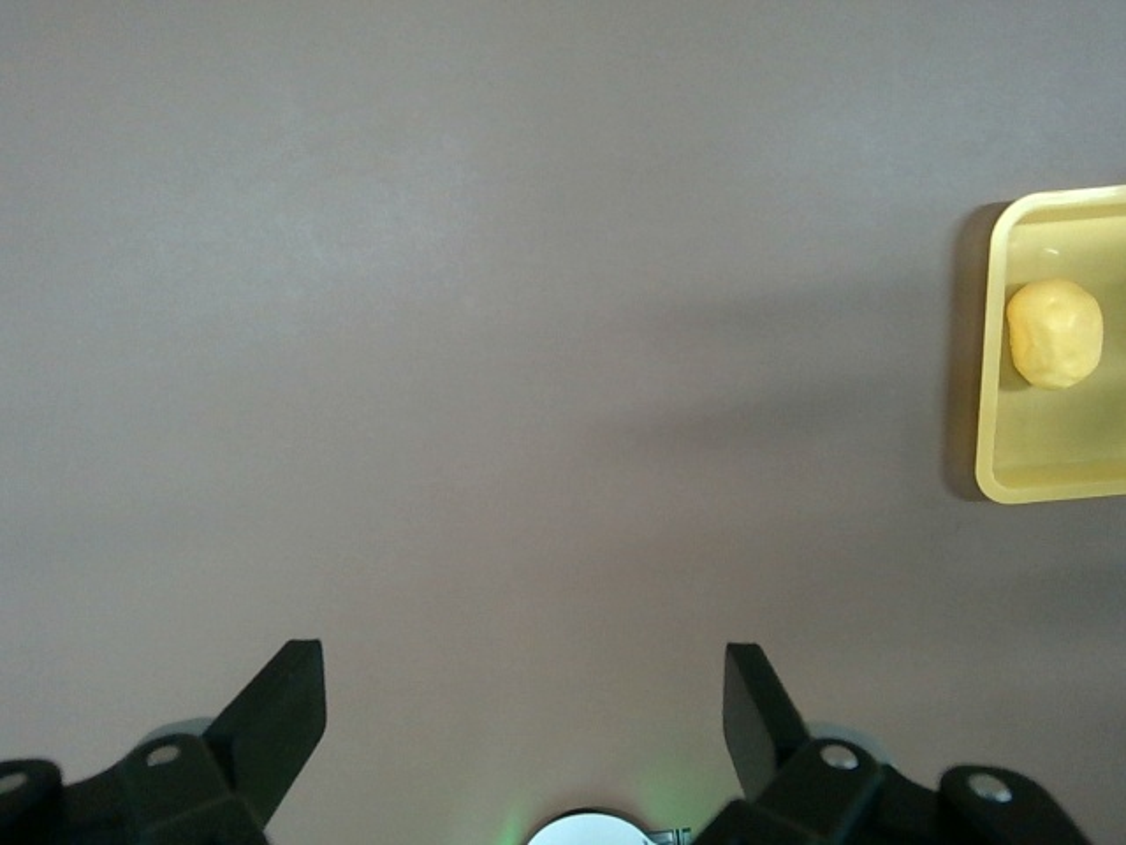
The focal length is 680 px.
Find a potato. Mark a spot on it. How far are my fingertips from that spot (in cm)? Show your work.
Where the fingertips would meet: pixel (525, 688), depth ≈ 16.4 cm
Potato: pixel (1054, 331), depth ≈ 54.8 cm
Ahead = object depth − fingertip depth = 54.8 − 16.4 = 38.4 cm
Right of the fingertips ≈ 40.5 cm
Down from the fingertips ≈ -14.2 cm
Total distance = √(ahead² + right² + down²) = √(38.4² + 40.5² + (-14.2)²) = 57.6 cm
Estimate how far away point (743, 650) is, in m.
0.14
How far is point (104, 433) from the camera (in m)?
0.59
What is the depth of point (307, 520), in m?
0.61
